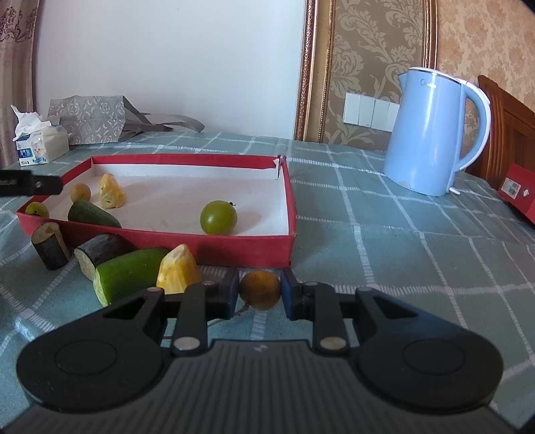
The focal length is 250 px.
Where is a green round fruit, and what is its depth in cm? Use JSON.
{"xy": [218, 217], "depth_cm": 22.7}
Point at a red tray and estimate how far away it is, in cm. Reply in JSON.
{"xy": [157, 239], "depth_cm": 18.5}
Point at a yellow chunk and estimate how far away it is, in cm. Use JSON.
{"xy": [179, 269], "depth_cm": 15.1}
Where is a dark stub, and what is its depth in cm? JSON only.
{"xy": [50, 245], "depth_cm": 16.4}
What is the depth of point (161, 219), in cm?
26.0
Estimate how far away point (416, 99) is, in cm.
35.9
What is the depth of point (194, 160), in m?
0.356
